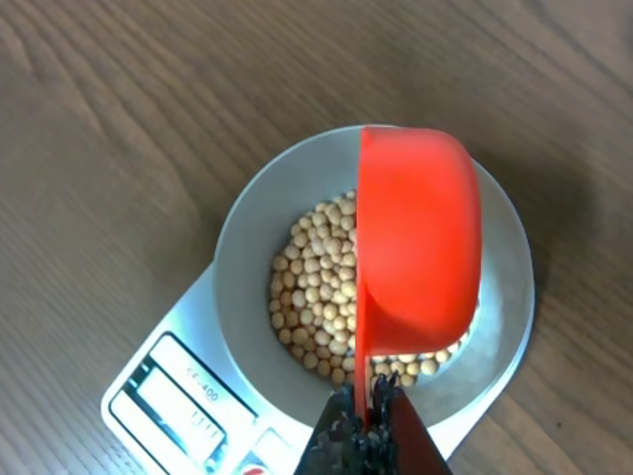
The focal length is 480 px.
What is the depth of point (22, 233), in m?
0.289
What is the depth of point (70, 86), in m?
0.305
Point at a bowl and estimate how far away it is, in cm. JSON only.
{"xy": [310, 173], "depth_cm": 20.1}
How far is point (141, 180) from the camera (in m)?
0.287
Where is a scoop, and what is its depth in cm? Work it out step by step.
Position in the image: (418, 243)
Edge pixels: (359, 274), (479, 275)
Size in the image = √((479 - 359)² + (275 - 274)²) = 120 px
Physical size ≈ 2.5 cm
Depth = focal length · physical size / size in the image = 480 · 2.5 / 120 = 10.0 cm
